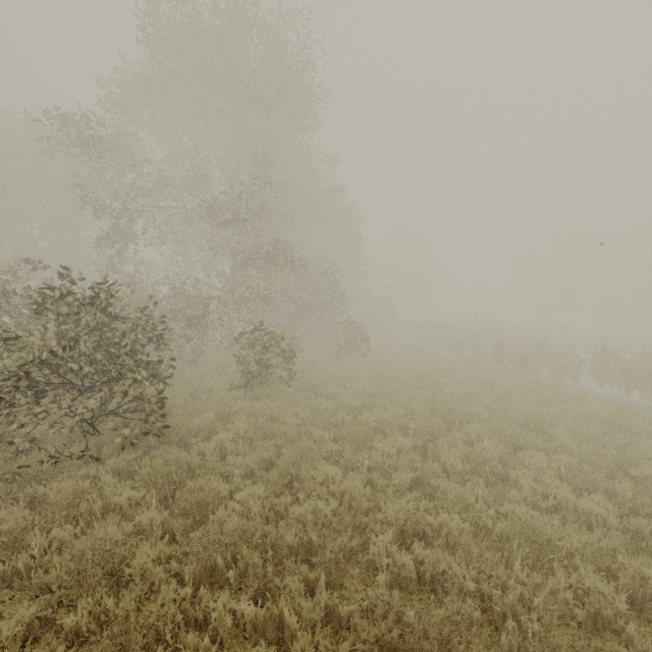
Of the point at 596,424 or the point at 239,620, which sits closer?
the point at 239,620

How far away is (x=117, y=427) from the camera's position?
6566mm

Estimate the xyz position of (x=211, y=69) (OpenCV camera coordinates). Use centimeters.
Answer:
(-479, -1070, 1362)

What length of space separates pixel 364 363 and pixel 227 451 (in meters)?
9.53

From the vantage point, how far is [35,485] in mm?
5168

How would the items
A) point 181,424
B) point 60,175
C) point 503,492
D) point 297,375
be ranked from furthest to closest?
point 60,175 > point 297,375 > point 181,424 > point 503,492

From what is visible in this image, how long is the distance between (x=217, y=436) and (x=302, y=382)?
541 cm

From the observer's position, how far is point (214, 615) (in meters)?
3.12

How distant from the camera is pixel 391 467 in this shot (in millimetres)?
6055

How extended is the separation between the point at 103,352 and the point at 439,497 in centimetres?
737

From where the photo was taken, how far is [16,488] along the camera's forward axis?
5.12 m

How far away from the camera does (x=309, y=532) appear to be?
4.35 meters

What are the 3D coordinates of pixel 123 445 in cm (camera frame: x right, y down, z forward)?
(-395, 234, 637)

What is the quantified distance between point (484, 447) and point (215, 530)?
555 centimetres

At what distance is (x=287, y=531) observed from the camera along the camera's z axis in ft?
14.3

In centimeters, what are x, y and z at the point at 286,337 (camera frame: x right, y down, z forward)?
(-134, 40, 1110)

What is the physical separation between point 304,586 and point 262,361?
7804mm

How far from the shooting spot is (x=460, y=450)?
639 cm

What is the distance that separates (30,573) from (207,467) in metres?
2.51

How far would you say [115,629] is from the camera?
9.58 feet

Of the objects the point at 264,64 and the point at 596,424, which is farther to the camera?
the point at 264,64

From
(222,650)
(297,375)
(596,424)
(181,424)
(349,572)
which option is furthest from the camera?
(297,375)

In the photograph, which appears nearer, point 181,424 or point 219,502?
point 219,502
